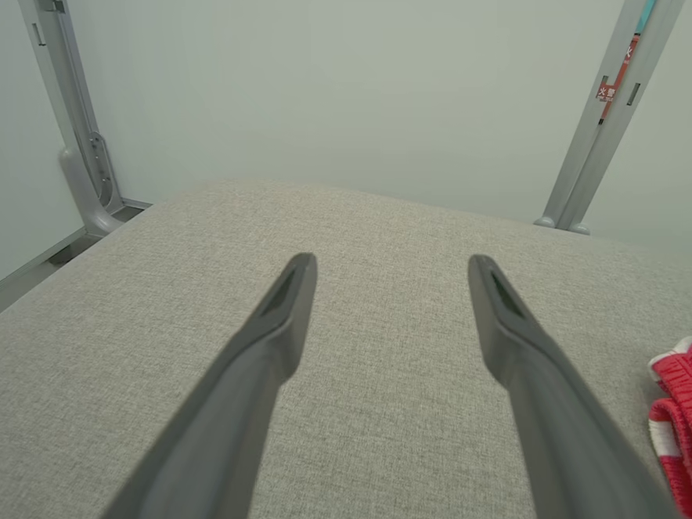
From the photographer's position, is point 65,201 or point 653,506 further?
point 65,201

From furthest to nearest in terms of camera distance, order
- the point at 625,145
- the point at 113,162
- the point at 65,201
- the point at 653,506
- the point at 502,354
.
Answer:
1. the point at 113,162
2. the point at 65,201
3. the point at 625,145
4. the point at 502,354
5. the point at 653,506

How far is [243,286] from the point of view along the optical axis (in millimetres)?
307

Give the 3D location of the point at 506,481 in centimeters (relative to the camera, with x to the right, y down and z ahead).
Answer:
(8.4, 11.6, 19.4)

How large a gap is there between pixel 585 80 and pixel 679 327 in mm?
455

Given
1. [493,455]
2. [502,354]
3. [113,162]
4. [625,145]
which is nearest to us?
[502,354]

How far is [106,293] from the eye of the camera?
308mm

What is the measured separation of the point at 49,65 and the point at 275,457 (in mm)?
824

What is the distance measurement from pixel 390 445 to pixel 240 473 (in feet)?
0.535

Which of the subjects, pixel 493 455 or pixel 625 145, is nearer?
pixel 493 455

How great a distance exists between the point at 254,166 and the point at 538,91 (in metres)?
0.562

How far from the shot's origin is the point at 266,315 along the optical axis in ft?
0.277

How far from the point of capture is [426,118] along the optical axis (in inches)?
26.28

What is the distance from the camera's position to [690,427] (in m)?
0.185

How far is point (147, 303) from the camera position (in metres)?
0.294

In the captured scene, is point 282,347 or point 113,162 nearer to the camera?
point 282,347

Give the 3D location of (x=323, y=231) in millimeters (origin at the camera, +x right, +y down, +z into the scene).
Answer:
(-21, -28, 375)

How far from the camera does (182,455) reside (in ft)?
0.194

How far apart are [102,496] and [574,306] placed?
330 mm

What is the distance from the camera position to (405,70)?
0.633 meters

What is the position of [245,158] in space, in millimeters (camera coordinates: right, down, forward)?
(-209, -213, 818)

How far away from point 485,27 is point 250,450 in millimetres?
675

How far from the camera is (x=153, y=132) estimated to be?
0.844 meters
